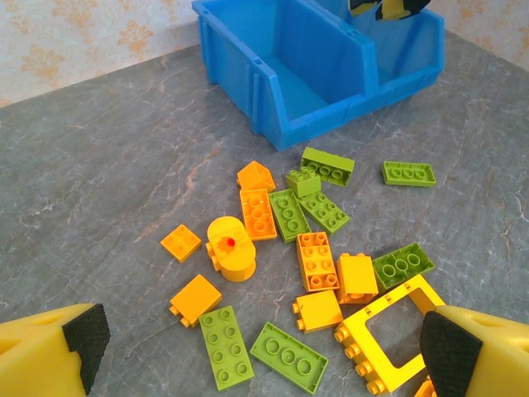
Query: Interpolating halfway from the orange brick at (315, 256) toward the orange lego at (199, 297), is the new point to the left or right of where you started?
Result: left
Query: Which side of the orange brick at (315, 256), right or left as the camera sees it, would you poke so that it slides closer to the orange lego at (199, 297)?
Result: right
